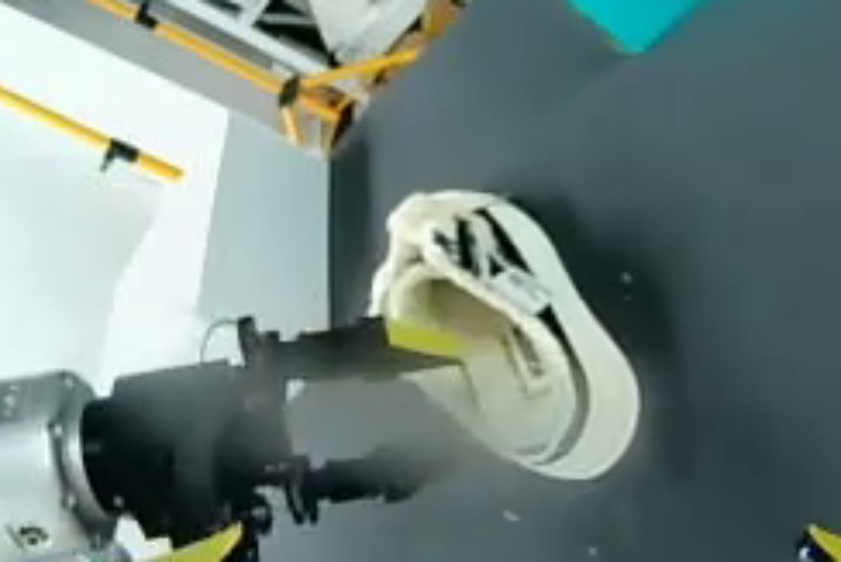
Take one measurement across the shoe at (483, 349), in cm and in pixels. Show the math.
Real size: about 10.1 cm
Endpoints: (421, 389), (576, 291)
Size in the image = sqrt((576 - 421)^2 + (389 - 291)^2) = 183 px
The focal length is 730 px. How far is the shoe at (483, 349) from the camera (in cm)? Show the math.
Depth = focal length * real size / size in the image = 730 * 10.1 / 183 = 40.3 cm
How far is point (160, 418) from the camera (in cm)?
30.7
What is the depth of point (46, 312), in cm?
161.2
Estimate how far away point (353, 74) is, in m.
2.233
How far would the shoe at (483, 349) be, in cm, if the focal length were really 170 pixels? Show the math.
Depth = focal length * real size / size in the image = 170 * 10.1 / 183 = 9.4 cm
